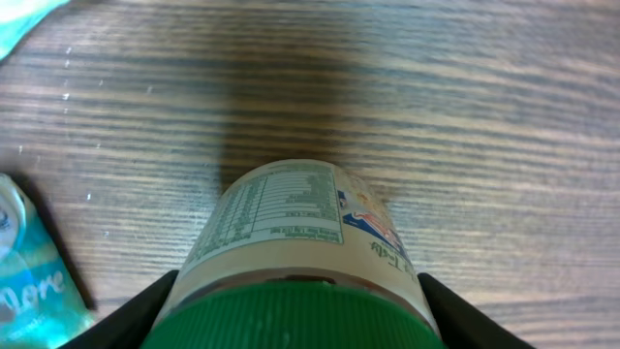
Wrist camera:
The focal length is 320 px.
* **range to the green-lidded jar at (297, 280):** 5.9 centimetres
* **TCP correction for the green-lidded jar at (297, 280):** 0.1 centimetres to the left, then 2.8 centimetres up
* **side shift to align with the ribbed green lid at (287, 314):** 0.3 centimetres to the left
